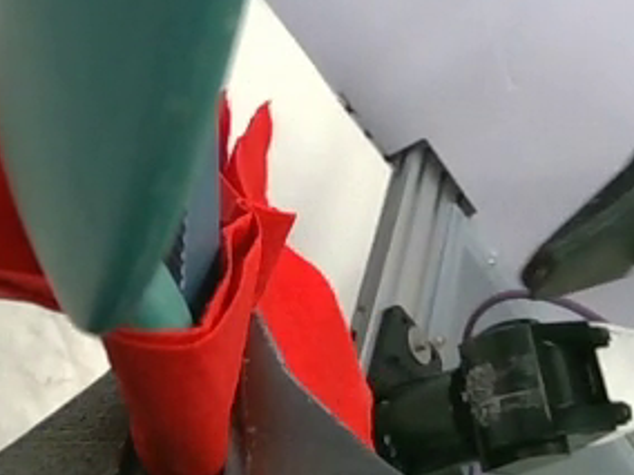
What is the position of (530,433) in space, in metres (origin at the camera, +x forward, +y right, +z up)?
(0.510, 0.120, -0.111)

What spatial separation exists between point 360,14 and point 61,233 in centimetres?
69.7

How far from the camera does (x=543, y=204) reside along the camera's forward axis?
2.705 feet

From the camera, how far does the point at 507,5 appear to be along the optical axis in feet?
2.322

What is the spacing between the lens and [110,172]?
65 millimetres

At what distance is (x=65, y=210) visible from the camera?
7.0 cm

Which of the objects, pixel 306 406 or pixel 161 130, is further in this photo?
pixel 306 406

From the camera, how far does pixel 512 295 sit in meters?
0.853

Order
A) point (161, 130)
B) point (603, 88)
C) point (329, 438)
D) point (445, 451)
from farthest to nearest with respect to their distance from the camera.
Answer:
point (603, 88), point (445, 451), point (329, 438), point (161, 130)

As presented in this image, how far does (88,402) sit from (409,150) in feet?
2.406

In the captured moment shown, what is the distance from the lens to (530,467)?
530 millimetres

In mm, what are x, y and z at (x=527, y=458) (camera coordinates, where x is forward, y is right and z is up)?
(515, 120, -126)

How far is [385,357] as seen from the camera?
61.9 centimetres

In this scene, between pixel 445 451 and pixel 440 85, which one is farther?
pixel 440 85

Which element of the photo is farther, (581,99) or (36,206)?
(581,99)

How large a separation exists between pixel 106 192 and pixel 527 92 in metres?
0.724

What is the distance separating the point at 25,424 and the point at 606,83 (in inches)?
21.54

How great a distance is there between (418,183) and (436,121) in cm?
5.8

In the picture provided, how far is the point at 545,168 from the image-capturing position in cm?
80.0

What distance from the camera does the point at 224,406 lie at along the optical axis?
0.282 ft

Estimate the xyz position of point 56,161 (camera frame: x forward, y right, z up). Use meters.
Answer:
(0.069, -0.021, 0.006)

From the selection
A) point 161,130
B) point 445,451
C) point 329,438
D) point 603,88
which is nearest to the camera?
point 161,130

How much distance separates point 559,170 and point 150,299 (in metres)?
0.760
